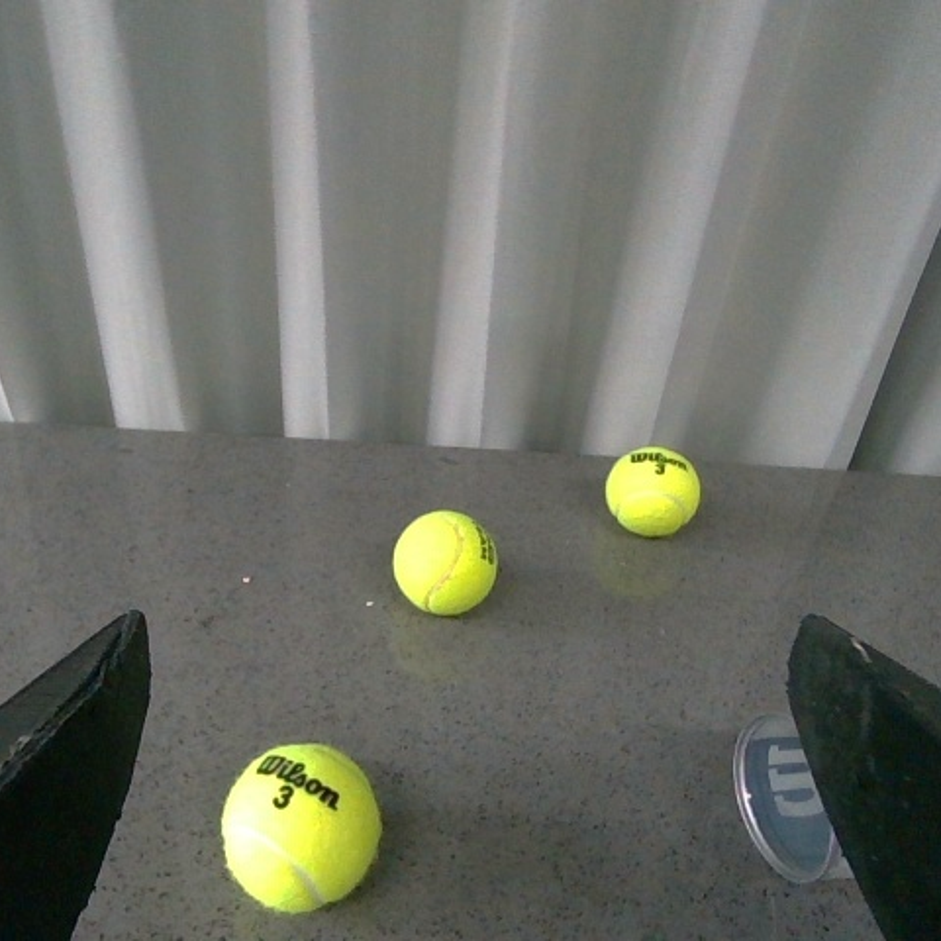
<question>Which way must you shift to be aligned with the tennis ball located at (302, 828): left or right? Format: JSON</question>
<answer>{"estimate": "left"}</answer>
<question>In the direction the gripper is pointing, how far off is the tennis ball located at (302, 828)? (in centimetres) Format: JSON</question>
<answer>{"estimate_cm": 12.5}</answer>
